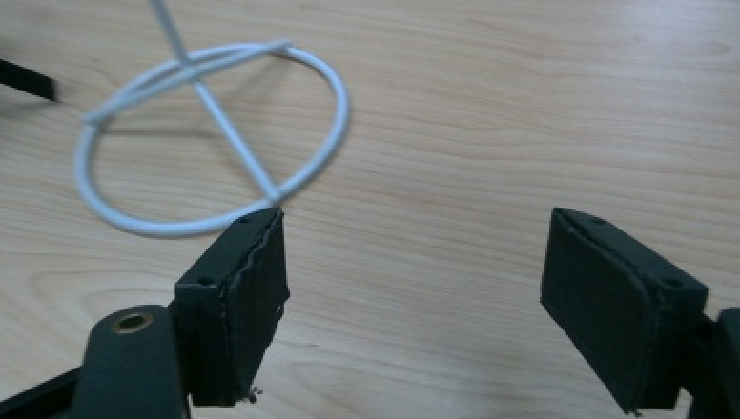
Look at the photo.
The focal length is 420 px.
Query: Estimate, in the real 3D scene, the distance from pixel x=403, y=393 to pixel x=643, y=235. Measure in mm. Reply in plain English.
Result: It's about 106 mm.
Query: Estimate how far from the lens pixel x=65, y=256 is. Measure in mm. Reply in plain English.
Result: 173 mm or so.
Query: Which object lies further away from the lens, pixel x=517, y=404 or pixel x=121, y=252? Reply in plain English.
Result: pixel x=121, y=252
